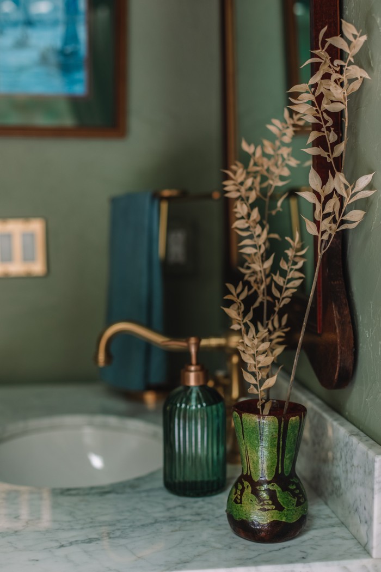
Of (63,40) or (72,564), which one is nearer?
(72,564)

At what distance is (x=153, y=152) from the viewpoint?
59.7 inches

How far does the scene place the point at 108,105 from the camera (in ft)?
4.84

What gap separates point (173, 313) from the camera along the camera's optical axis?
1.54 m

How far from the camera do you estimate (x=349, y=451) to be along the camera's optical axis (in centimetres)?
70

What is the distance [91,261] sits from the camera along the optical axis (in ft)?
4.97

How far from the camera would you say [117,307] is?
4.45ft

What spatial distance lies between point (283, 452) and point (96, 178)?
0.99 m

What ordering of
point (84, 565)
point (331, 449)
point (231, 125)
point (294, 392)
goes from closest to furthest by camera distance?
point (84, 565) < point (331, 449) < point (294, 392) < point (231, 125)

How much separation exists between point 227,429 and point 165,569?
353 mm

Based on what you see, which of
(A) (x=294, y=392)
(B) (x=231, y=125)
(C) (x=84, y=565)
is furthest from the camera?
(B) (x=231, y=125)

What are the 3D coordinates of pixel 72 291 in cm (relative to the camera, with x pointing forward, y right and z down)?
(151, -29, 1)

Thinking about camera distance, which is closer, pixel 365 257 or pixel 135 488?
pixel 365 257

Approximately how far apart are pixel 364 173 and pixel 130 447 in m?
0.70

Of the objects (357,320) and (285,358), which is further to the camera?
(285,358)

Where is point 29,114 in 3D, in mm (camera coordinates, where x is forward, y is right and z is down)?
(1447, -378, -402)

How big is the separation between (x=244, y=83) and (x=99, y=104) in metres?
0.38

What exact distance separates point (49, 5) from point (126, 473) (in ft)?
3.48

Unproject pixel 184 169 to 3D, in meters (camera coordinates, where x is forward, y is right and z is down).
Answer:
(1.54, -0.02, -0.29)

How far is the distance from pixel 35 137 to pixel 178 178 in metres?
0.36

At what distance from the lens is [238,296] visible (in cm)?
132

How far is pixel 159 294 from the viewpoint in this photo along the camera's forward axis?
1.33m

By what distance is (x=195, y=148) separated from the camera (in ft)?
5.05
